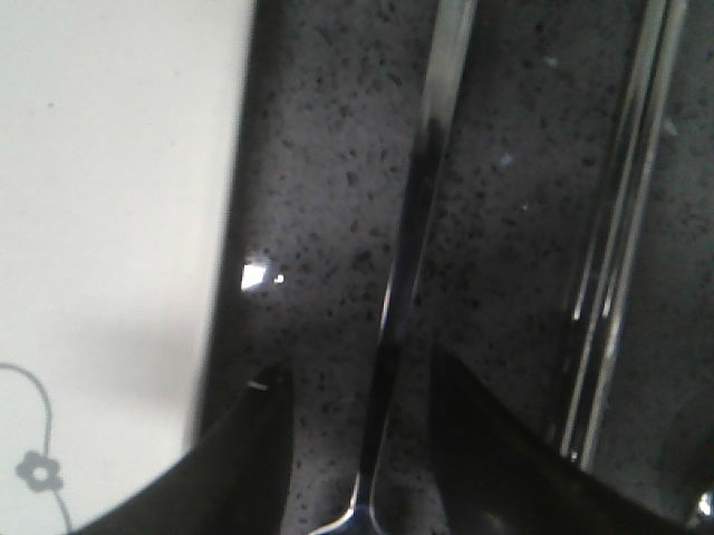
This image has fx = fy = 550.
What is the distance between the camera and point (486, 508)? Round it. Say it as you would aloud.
Three inches
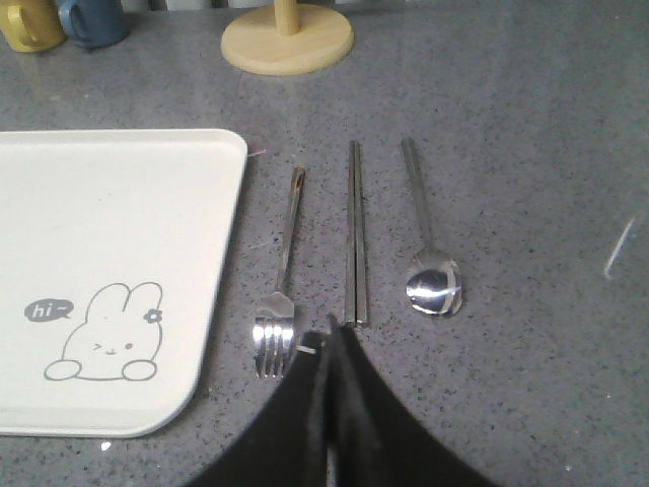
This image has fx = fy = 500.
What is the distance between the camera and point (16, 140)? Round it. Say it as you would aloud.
Eighteen inches
